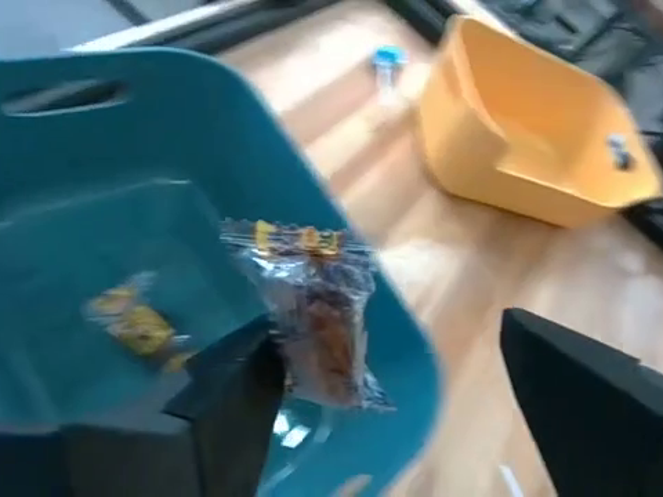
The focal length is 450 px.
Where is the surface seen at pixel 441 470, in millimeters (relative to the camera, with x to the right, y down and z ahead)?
(62, 125, 246)

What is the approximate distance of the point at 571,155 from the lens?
452 millimetres

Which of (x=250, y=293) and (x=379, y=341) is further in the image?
(x=250, y=293)

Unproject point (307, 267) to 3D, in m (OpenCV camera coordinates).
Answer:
(-0.005, 0.004, 0.091)

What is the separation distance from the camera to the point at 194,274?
0.794ft

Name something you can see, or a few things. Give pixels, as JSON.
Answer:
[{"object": "clear-wrapped brown candy", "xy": [321, 329]}]

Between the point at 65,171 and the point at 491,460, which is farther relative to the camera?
the point at 491,460

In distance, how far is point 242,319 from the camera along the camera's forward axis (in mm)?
240

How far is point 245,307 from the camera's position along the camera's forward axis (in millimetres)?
244

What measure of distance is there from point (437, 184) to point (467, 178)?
2.8cm

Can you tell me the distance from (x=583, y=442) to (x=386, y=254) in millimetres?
238

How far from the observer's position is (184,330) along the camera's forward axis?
226 millimetres

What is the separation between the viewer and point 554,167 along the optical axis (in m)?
0.45

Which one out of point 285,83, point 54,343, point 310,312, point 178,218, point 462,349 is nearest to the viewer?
point 310,312

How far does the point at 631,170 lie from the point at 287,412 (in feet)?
1.19

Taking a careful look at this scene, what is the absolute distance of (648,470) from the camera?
5.8 cm

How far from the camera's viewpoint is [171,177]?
10.36 inches

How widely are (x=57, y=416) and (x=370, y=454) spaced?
128 millimetres
